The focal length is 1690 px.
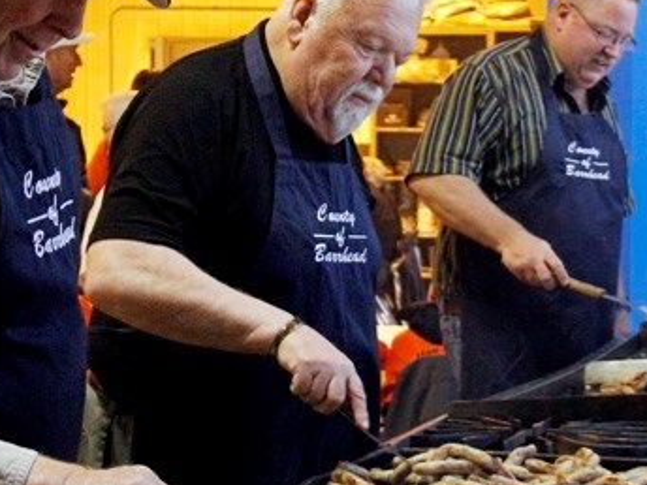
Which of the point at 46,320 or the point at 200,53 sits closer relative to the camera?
the point at 46,320

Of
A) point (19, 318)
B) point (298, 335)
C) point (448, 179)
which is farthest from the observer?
point (448, 179)

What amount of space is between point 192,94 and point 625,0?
7.60 feet

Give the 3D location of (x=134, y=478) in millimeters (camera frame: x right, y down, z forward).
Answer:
(-182, 227, 1632)

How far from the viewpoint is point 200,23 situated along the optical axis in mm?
13088

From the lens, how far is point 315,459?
2913mm

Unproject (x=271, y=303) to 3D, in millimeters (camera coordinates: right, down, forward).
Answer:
(-87, 104, 2870)

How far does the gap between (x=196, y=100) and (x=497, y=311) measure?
7.00 ft

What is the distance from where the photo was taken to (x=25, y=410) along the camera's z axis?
1.99 m

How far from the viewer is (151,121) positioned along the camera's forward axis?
2857 mm

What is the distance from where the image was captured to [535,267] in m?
4.48

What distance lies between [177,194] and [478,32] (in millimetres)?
9183

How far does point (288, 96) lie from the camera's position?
9.63 feet

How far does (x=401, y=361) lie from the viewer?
6.35 meters

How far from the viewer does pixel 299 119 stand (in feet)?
9.64

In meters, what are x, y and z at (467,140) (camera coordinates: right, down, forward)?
(0.41, -0.29, 4.79)

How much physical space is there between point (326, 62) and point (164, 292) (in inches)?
19.9

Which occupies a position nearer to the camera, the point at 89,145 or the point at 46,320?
the point at 46,320

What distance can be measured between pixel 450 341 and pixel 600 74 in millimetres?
905

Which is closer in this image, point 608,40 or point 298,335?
point 298,335

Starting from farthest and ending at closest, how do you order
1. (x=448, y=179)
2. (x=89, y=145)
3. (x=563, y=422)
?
1. (x=89, y=145)
2. (x=448, y=179)
3. (x=563, y=422)

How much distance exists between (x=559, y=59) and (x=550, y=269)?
75 cm

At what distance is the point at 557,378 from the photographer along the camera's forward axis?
13.1ft
